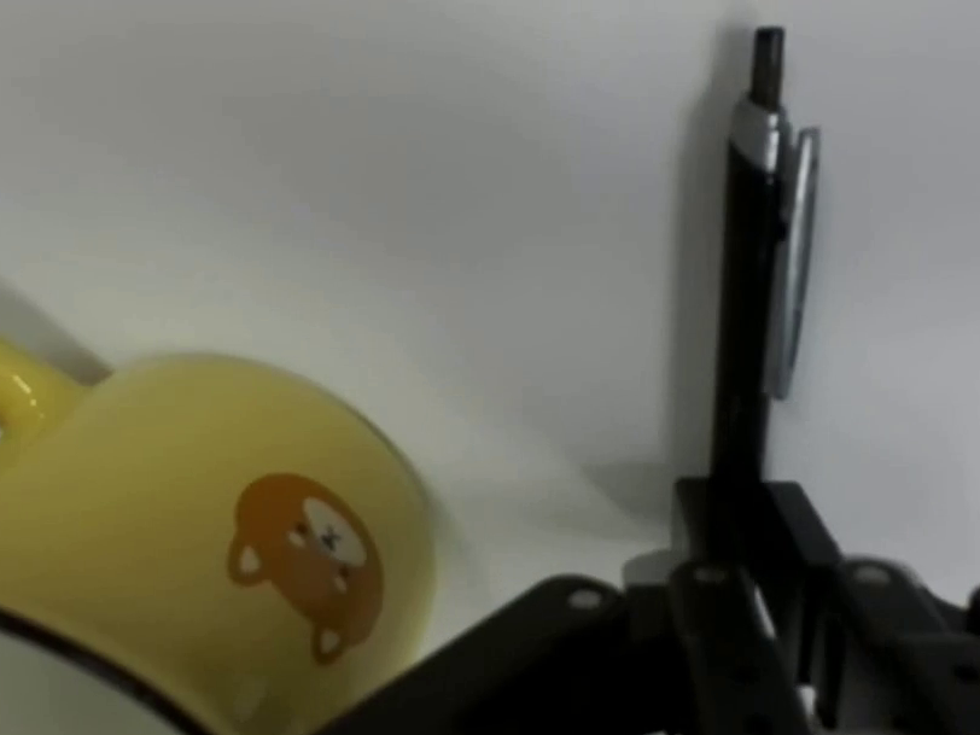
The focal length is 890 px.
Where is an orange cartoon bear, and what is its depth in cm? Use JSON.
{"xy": [303, 560], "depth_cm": 13.5}
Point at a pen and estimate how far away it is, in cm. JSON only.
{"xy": [748, 303], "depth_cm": 15.4}
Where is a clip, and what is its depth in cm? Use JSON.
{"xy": [797, 266], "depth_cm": 15.3}
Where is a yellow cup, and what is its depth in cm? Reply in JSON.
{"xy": [171, 483], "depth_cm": 13.1}
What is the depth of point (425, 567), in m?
0.18
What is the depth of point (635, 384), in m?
0.17
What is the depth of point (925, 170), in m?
0.15
